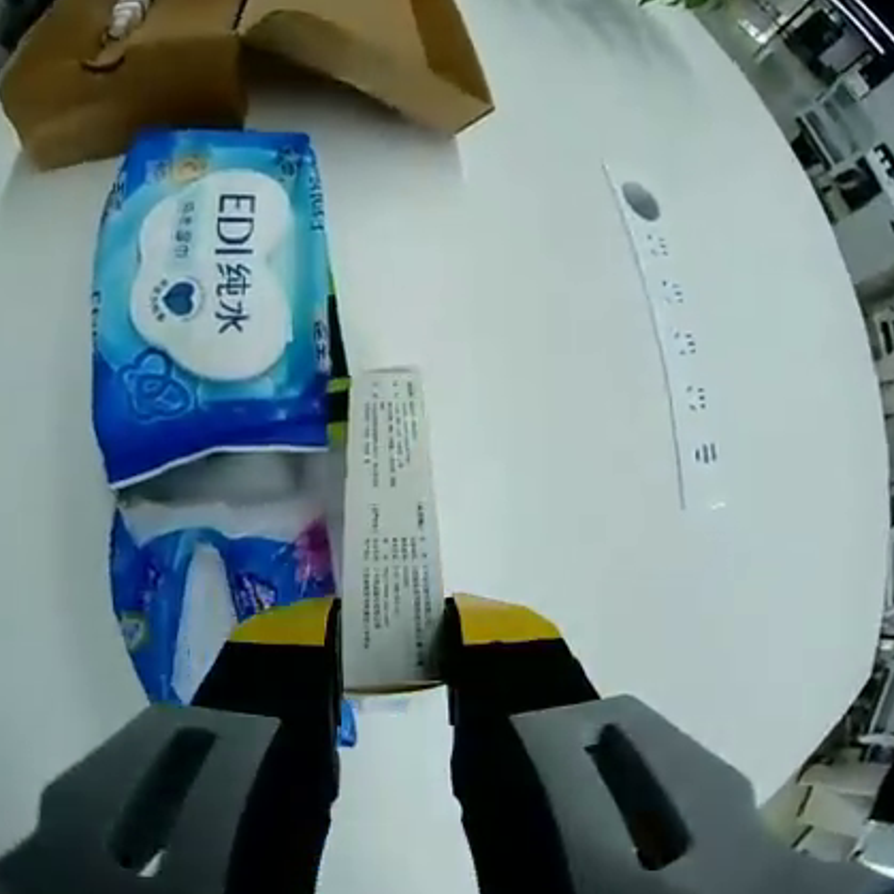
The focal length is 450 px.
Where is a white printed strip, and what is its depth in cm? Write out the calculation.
Location: (395, 538)
Opposite edges: (345, 533), (438, 530)
Apparent size = √((438 − 345)² + (533 − 530)²) = 93 px
True size ≈ 2.6 cm
Distance from the camera = focal length × true size ÷ apparent size = 450 × 2.6 ÷ 93 = 12.6 cm
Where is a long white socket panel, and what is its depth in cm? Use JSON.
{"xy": [673, 336], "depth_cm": 28.5}
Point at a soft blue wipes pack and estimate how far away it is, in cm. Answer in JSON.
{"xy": [212, 304], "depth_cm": 18.0}
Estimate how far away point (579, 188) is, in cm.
29.5
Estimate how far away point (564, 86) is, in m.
0.330
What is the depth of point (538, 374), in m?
0.252
